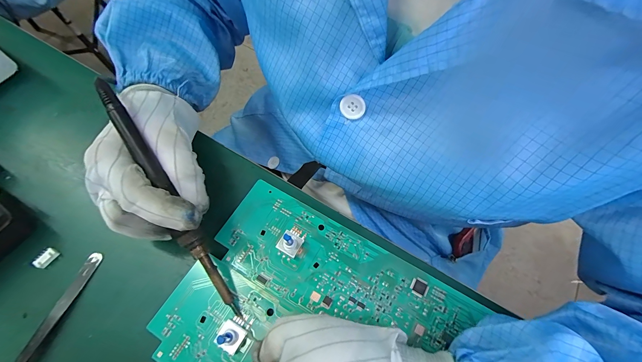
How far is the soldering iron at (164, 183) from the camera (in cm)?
20.6
